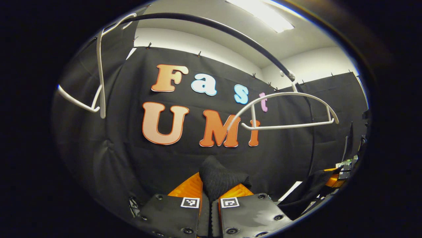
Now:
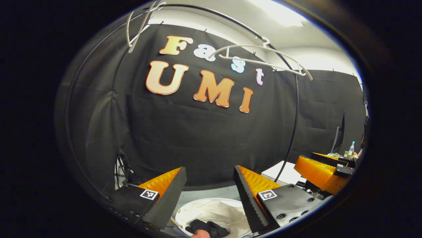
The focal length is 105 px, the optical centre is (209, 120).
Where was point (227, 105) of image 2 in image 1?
[236, 144]
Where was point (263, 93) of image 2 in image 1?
[269, 119]
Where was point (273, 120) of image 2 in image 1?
[282, 144]
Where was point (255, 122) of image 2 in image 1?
[265, 153]
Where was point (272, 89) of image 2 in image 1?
[277, 112]
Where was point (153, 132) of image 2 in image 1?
[161, 181]
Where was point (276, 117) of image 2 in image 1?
[285, 140]
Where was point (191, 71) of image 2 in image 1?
[192, 112]
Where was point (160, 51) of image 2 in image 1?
[152, 87]
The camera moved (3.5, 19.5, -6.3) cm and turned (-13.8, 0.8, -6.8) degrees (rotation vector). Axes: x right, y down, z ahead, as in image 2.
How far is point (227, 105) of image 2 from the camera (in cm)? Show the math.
In image 1: (236, 144)
Lens distortion: too large to triangulate
Estimated depth ≈ 94.0 cm
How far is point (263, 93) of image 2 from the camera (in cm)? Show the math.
In image 1: (269, 119)
Lens distortion: too large to triangulate
Estimated depth ≈ 117.4 cm
